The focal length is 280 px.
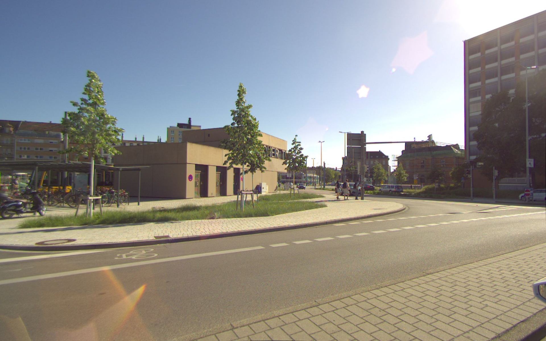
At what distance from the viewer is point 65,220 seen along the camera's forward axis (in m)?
10.1

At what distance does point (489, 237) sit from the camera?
277 inches

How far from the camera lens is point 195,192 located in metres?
24.4

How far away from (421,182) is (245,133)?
77179 millimetres

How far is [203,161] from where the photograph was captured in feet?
82.9

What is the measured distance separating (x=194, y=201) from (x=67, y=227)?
11452 millimetres

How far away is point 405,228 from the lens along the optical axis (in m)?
8.58

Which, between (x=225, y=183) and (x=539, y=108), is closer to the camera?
(x=225, y=183)

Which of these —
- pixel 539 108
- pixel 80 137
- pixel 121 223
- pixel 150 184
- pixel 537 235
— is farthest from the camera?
pixel 539 108

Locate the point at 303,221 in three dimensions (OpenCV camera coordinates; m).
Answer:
(0.98, 1.64, 9.67)

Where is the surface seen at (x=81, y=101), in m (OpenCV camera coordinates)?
(-7.89, -2.78, 11.41)

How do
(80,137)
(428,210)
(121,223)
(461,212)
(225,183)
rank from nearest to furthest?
(121,223), (80,137), (461,212), (428,210), (225,183)

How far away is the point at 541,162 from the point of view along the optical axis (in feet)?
130

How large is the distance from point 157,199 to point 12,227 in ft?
37.4

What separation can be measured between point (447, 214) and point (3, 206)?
1881 centimetres

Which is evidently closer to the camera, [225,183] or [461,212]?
[461,212]

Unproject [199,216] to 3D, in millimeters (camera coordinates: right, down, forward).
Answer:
(-3098, 1730, 11504)

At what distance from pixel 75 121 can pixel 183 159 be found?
12.2 metres

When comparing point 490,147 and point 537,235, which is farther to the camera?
point 490,147

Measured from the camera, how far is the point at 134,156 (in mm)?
25689

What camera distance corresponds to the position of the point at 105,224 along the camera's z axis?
952 cm

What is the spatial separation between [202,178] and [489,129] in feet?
148

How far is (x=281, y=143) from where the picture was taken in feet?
137
